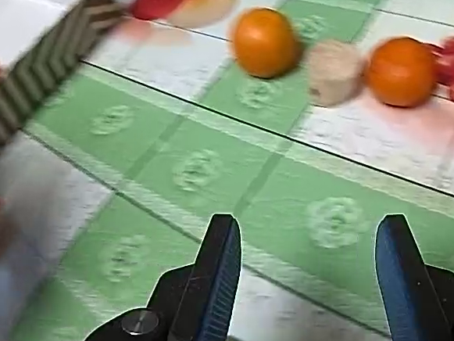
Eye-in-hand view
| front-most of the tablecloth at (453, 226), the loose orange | tablecloth |
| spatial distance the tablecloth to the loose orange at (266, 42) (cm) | 12 |
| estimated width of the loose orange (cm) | 3 |
